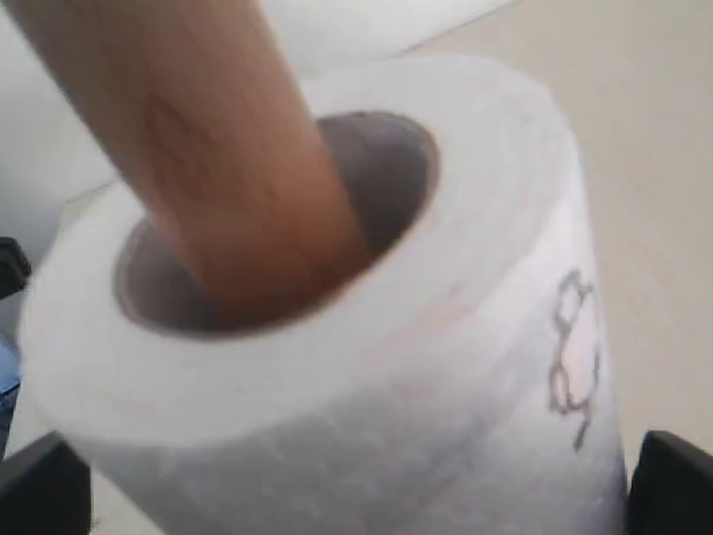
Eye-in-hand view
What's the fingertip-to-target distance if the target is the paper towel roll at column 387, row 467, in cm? 5.7 cm
